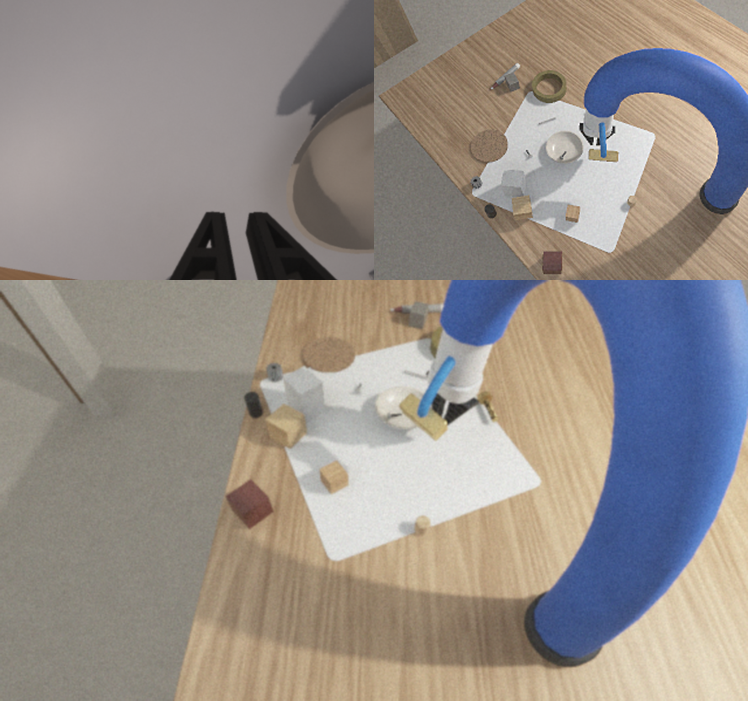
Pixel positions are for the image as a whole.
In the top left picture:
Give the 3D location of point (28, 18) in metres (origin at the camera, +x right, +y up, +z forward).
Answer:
(-0.062, 0.047, 0.095)

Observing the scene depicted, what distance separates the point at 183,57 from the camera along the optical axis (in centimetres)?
10.3

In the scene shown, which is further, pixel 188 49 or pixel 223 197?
pixel 223 197

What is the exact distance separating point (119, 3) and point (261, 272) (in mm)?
104

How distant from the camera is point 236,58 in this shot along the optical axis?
0.342 feet

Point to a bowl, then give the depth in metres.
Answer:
[352,173], 0.127 metres

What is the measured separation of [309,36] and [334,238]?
10.2 centimetres

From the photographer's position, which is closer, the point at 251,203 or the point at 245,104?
the point at 245,104

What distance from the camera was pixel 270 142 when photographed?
0.402 feet

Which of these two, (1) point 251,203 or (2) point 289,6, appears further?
(1) point 251,203

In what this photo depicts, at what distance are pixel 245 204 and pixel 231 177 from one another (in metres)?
0.02

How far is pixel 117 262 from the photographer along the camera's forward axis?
0.16 meters

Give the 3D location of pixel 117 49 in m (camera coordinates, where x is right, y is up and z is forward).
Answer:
(-0.029, 0.038, 0.101)

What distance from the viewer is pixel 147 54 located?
10.2 centimetres

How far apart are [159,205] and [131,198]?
1.6 centimetres

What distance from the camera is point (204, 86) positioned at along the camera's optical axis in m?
0.11

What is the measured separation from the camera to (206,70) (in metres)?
0.11

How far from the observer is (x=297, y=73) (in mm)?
108
